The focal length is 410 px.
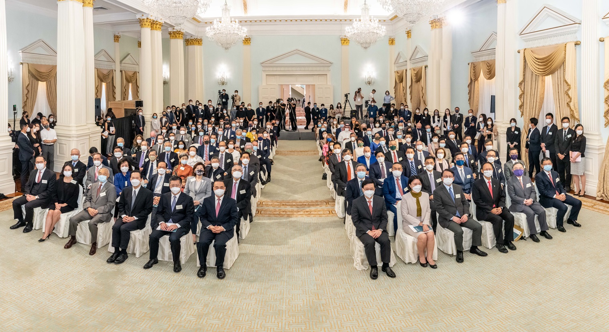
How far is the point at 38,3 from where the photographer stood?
1592 cm

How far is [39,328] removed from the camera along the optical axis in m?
4.45

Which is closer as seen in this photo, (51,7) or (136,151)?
(136,151)

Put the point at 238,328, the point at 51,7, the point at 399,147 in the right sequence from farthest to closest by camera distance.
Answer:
the point at 51,7 > the point at 399,147 > the point at 238,328

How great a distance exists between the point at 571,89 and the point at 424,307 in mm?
8184

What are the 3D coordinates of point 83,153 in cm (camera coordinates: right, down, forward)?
(-665, -36, 1236)

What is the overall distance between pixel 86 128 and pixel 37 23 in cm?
747

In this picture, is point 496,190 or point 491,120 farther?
point 491,120

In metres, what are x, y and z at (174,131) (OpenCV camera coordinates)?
(-4.58, -1.23, 14.45)

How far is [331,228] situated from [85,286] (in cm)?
426

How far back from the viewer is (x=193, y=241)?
6734mm

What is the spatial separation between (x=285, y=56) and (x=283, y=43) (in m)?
0.77

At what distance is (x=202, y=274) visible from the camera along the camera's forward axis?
5.80 metres

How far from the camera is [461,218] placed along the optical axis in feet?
21.5

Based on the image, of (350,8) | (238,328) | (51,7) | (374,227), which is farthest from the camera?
(350,8)

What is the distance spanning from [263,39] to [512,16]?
558 inches

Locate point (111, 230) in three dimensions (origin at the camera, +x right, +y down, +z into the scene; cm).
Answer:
(-330, 110, 700)

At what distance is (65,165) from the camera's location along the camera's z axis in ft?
24.5

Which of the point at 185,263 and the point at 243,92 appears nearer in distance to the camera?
the point at 185,263

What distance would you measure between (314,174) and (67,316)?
28.3ft

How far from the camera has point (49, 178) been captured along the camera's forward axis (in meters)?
7.41

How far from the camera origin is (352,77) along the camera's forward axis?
76.6ft

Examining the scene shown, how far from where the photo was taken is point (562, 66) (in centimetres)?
1043
